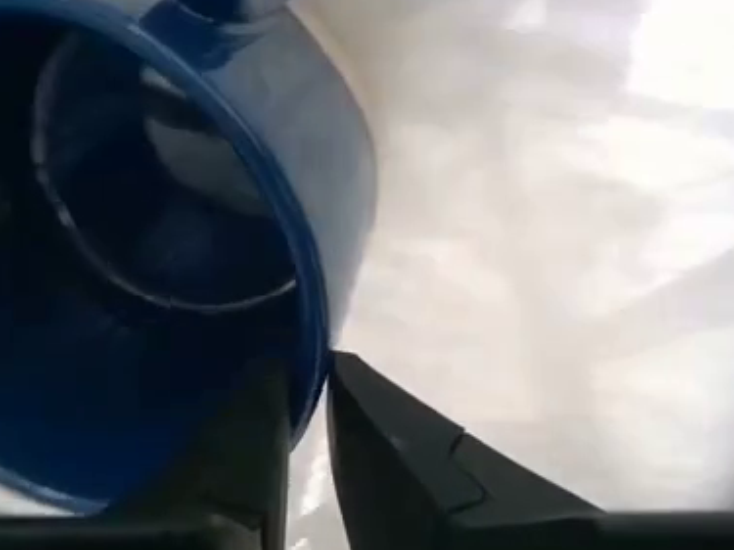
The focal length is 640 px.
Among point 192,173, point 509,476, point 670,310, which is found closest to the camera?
point 509,476

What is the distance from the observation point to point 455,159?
0.584 feet

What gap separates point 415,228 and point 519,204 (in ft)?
0.09

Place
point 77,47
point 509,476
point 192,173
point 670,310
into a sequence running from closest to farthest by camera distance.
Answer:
1. point 509,476
2. point 77,47
3. point 192,173
4. point 670,310

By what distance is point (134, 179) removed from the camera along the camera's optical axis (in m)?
0.17

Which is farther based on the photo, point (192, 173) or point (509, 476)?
point (192, 173)

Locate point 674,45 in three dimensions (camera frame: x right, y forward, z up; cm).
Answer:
(7.1, 16.3, 5.4)

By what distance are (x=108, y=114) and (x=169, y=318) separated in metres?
0.06

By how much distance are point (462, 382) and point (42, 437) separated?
131 mm

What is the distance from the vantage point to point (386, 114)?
0.17 meters

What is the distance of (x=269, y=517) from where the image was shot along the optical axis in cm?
6.0

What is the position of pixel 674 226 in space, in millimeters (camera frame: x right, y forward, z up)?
(81, 185, 13)

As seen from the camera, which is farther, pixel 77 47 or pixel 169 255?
pixel 169 255

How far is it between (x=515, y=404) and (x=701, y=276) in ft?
0.21

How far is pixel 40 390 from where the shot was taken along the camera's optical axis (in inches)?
5.60

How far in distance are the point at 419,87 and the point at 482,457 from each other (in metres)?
0.12

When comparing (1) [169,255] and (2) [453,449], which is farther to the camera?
(1) [169,255]

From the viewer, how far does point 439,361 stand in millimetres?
211

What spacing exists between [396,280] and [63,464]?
108mm

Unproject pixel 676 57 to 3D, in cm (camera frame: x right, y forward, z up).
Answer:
(7.2, 16.4, 5.2)

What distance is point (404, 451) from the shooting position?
73 millimetres

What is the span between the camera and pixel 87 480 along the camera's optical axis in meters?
0.13

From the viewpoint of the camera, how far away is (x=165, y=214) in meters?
0.18
